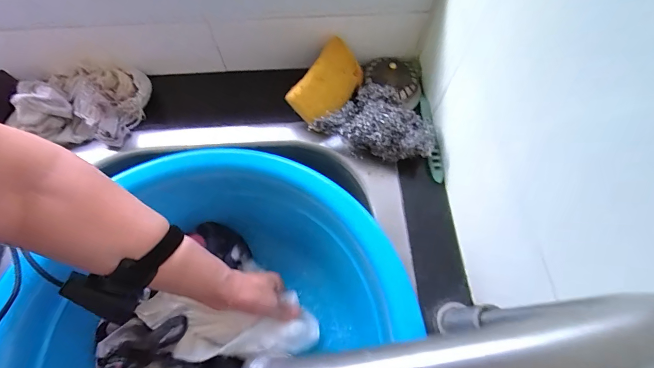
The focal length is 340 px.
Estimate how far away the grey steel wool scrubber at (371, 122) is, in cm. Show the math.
Edge pixels: (331, 113), (430, 155)
Actual span ≈ 13.2 cm
Span in the image = √((430 − 331)² + (155 − 113)²) = 108 px
Depth = focal length × actual span ÷ span in the image = 340 × 13.2 ÷ 108 = 41.6 cm
